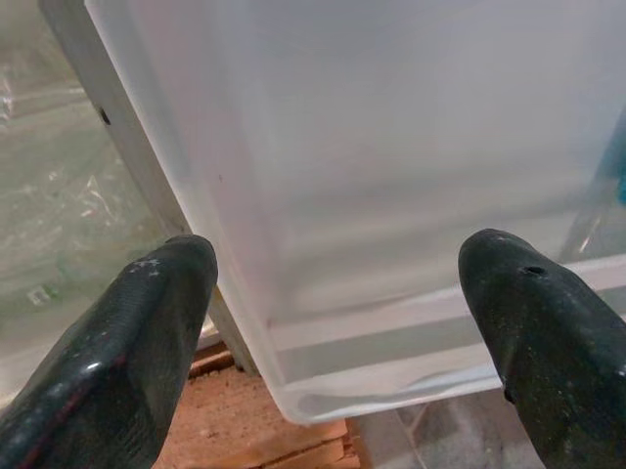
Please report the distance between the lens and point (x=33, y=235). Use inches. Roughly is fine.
Close to 15 in.
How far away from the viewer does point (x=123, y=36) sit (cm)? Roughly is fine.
Roughly 12 cm.
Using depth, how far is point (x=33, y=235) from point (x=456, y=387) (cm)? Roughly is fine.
It's about 40 cm.
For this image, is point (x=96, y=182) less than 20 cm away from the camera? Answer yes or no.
No.
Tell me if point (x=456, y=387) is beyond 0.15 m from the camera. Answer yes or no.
Yes.
